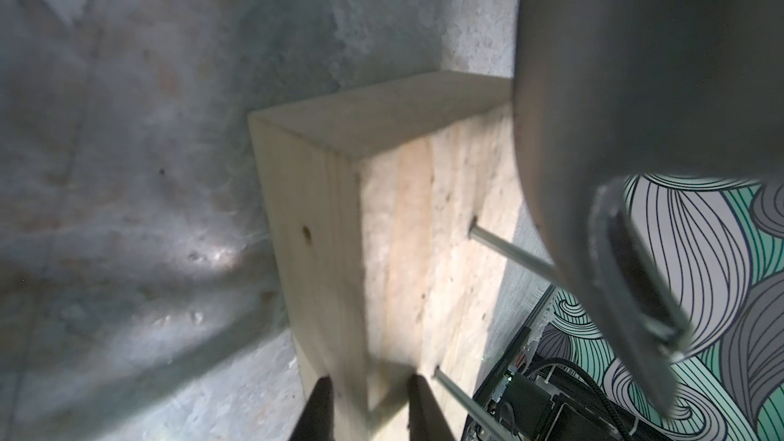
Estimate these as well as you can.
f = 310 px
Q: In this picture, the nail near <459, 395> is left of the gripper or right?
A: right
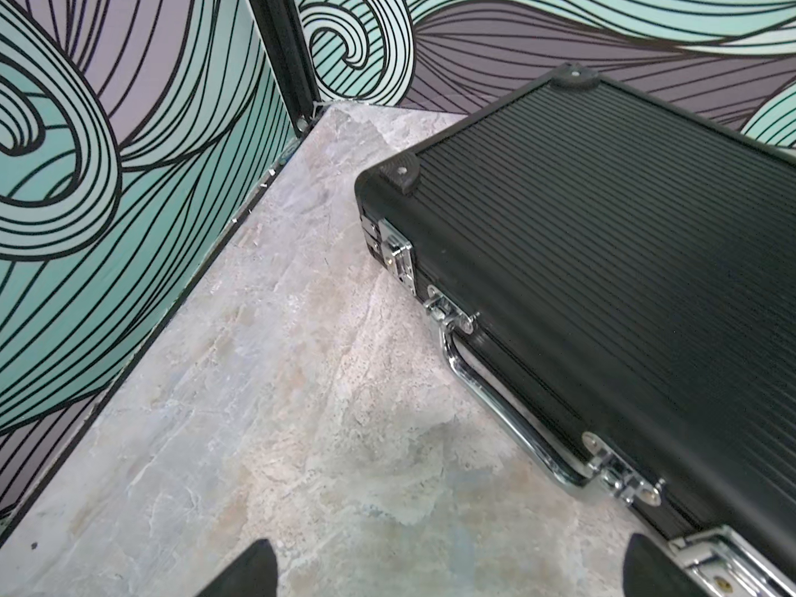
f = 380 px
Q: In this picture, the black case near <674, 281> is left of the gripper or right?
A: right
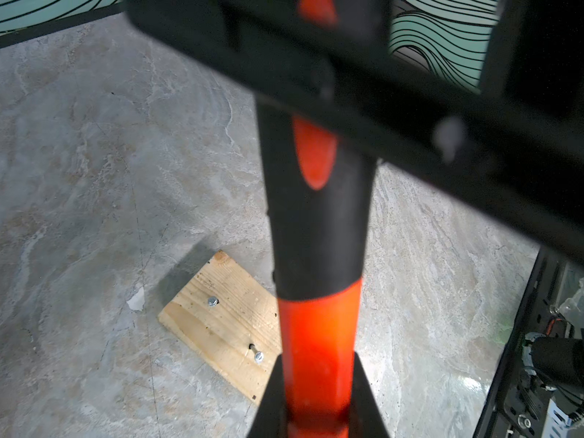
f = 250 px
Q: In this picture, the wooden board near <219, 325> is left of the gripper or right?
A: left
